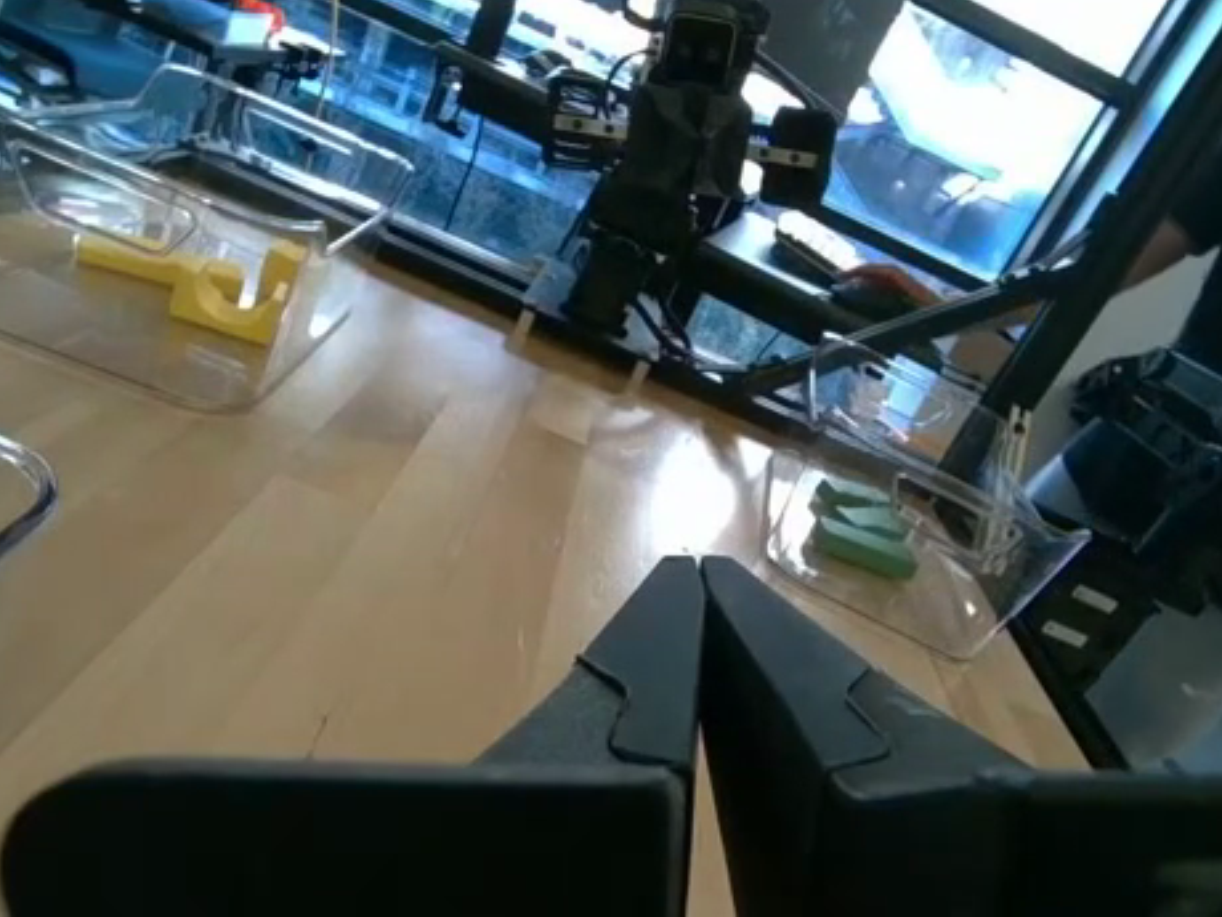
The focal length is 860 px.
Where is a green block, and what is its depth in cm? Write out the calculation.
Position in the image: (843, 543)
Endpoints: (813, 533), (914, 566)
Size in pixels = √((914 - 813)² + (566 - 533)²) = 106 px
True size ≈ 7.7 cm
Depth = focal length × true size / size in pixels = 860 × 7.7 / 106 = 62.5 cm
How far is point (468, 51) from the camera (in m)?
1.19
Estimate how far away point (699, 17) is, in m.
0.57
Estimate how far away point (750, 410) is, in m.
0.79
